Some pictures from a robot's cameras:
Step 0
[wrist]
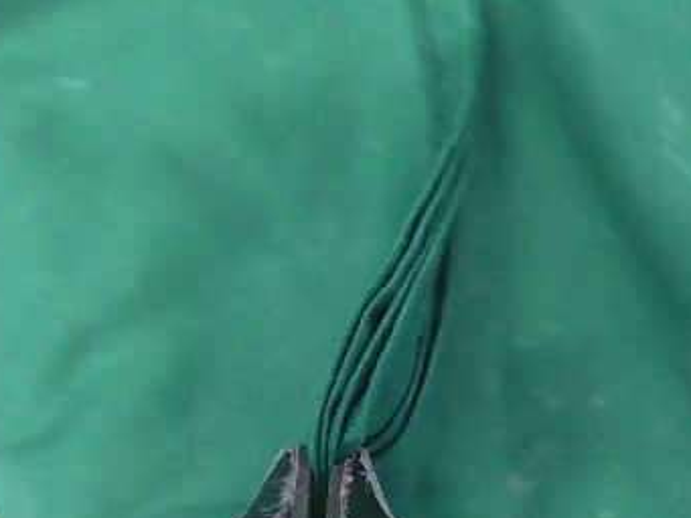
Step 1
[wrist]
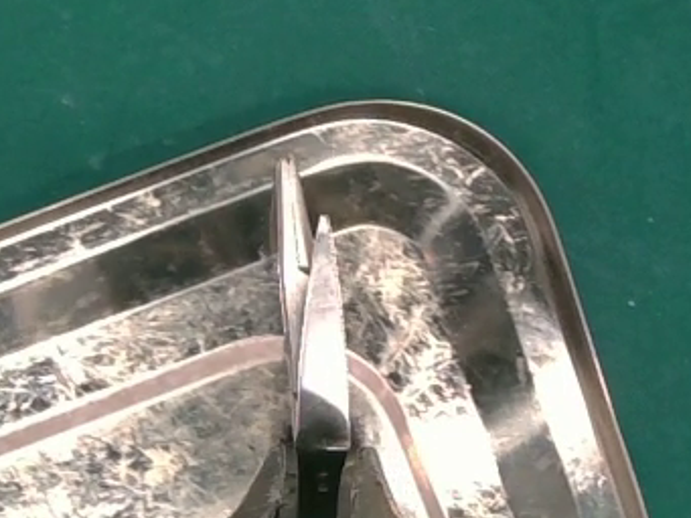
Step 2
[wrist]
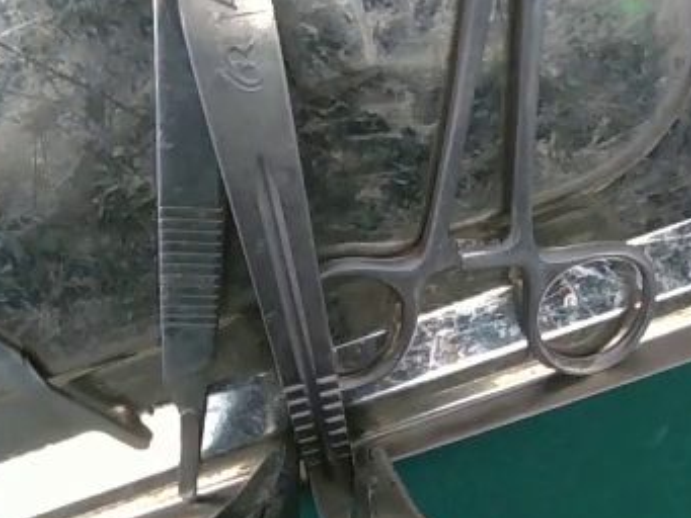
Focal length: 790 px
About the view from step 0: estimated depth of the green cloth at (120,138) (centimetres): 17.2
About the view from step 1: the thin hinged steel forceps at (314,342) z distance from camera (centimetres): 12.6
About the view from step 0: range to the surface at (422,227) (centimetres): 15.9
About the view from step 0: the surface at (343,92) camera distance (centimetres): 16.2
